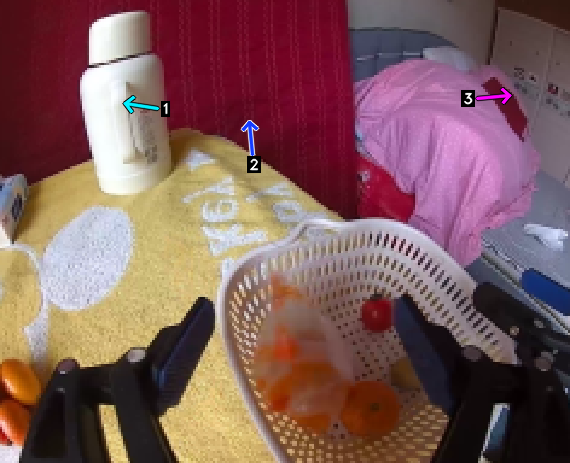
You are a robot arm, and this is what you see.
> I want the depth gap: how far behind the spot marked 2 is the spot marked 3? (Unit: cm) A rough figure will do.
33 cm more distance.
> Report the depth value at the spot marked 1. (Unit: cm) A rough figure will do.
Looks like 23 cm.
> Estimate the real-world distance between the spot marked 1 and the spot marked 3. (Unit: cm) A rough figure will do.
roughly 211 cm
